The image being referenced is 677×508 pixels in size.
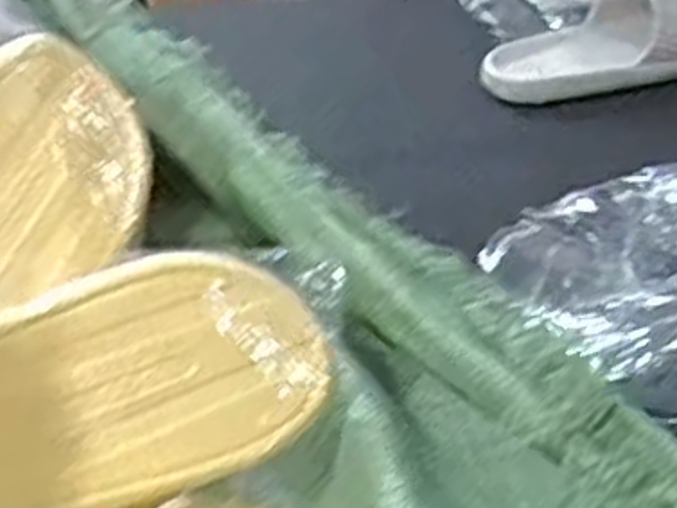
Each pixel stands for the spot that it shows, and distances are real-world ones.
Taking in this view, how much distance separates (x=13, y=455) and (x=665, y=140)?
64.1cm

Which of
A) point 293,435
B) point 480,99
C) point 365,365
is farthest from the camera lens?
point 480,99

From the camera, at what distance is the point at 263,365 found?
1.859ft

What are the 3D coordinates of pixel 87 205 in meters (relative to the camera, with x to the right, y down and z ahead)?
(-0.125, -0.024, 0.604)

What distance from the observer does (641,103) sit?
96.8cm

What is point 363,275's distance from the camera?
600mm

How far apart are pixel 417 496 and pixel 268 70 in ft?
1.98

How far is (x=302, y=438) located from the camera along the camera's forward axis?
58.4 centimetres

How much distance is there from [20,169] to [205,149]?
16.9cm

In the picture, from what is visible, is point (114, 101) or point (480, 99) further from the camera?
point (480, 99)

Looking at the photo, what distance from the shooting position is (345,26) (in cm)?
103.3

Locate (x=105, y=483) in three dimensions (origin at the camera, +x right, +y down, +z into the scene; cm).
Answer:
(-10.4, 10.6, 53.3)

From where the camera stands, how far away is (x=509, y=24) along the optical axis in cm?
108.4

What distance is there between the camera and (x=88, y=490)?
531mm

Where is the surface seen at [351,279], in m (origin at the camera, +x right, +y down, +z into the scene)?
(0.008, 0.014, 0.599)

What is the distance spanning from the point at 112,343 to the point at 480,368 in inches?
6.71

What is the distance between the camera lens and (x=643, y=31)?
1.00 meters

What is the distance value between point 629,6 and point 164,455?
64.9 centimetres

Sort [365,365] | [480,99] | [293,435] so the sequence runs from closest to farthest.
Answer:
1. [293,435]
2. [365,365]
3. [480,99]

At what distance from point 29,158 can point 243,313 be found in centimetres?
13.2

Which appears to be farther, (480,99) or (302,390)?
(480,99)

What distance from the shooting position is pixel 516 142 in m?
1.00
